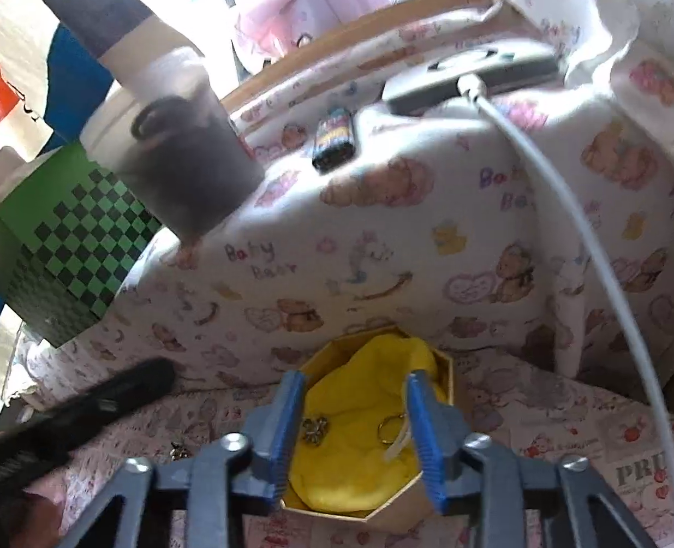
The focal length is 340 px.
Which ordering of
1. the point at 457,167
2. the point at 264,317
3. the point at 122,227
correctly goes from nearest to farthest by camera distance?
1. the point at 457,167
2. the point at 264,317
3. the point at 122,227

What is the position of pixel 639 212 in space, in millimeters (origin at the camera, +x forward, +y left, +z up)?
(113, -149, 34)

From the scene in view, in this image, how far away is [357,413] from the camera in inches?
7.77

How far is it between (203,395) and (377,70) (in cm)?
33.3

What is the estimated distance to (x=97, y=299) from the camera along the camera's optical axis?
0.718 feet

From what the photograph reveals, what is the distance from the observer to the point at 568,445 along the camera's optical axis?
0.138m

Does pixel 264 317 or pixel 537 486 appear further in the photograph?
pixel 264 317

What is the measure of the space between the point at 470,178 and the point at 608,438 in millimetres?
167

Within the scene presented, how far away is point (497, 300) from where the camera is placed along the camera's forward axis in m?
0.170

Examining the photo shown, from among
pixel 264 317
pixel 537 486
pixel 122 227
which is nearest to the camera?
pixel 537 486

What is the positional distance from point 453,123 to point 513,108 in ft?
0.087

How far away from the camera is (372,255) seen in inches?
6.24

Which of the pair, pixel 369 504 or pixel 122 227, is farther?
pixel 122 227

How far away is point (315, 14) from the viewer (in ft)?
0.784

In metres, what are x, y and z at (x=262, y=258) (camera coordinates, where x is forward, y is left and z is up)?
(0.171, 0.039, 0.008)

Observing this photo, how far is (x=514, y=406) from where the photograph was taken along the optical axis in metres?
0.169

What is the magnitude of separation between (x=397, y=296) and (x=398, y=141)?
8.1cm

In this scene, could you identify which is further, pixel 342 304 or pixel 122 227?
pixel 122 227

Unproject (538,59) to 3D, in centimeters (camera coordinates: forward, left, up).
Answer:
(11.4, -9.4, 10.5)

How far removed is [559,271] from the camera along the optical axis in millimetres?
129

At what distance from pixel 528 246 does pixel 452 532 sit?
6.12 inches

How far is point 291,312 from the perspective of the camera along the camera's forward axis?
209mm

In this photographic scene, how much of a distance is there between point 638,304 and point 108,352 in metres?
0.484
